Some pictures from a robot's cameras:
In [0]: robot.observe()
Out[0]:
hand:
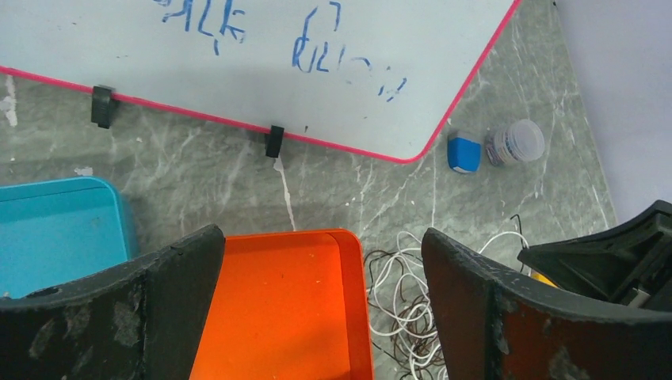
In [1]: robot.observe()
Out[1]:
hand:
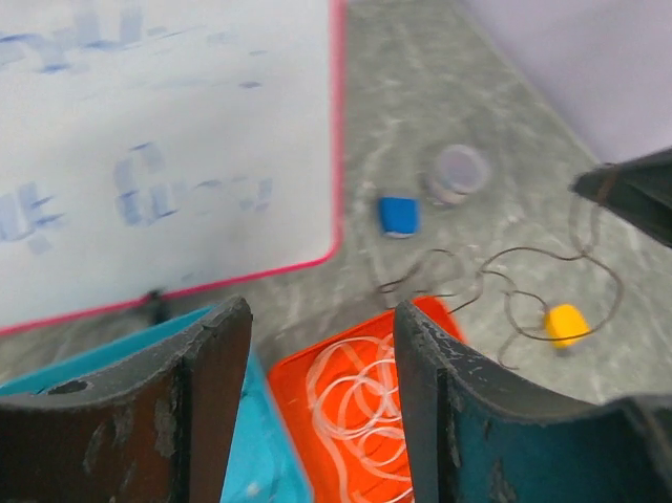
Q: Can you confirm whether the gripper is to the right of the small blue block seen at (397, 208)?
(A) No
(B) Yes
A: A
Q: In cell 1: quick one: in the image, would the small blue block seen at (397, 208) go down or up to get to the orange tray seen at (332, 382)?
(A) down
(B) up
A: A
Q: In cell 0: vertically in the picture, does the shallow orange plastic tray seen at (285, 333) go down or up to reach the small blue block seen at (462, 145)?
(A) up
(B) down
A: A
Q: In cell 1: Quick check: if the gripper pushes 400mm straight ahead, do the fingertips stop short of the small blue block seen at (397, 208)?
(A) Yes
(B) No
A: B
